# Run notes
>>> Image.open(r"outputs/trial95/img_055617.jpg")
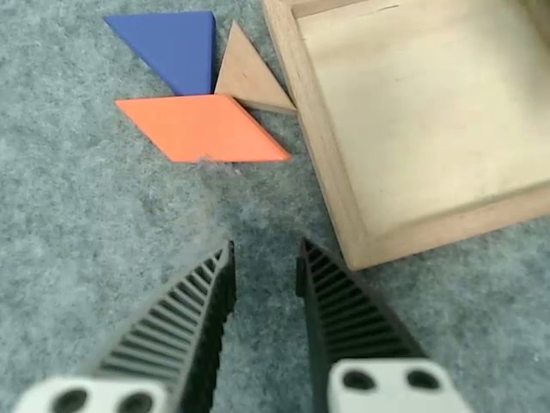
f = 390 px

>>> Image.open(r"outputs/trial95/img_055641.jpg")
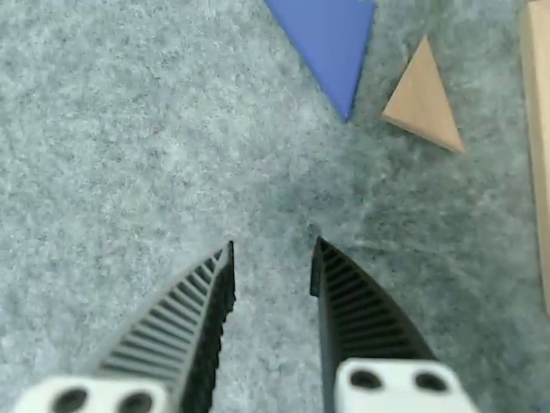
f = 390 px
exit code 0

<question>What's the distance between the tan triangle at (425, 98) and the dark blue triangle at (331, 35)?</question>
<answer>Approximately 1.7 inches.</answer>
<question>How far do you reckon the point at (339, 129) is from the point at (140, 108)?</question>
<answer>Approximately 3.3 inches.</answer>
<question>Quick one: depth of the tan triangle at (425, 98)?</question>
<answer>Approximately 5.7 inches.</answer>
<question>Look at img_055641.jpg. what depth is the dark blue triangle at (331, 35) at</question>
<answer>Approximately 5.8 inches.</answer>
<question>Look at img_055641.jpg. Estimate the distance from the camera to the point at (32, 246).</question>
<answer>Approximately 6.6 inches.</answer>
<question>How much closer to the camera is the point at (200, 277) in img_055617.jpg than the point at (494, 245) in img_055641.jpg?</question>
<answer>1.3 inches.</answer>
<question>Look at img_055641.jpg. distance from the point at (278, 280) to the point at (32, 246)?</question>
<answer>Approximately 4.2 inches.</answer>
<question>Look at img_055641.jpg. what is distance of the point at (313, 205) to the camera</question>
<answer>Approximately 6.1 inches.</answer>
